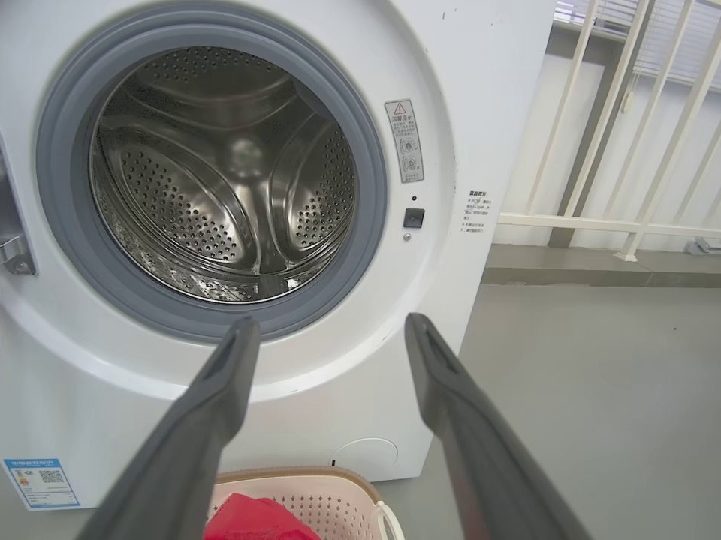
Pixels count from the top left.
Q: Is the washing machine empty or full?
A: The washing machine's drum looks empty.
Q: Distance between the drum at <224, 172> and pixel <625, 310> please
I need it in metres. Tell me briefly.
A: My estimate is 1.409 m.
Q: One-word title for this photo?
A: Laundry
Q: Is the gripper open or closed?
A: It's open.
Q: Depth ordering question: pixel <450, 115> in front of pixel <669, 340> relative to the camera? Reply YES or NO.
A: YES
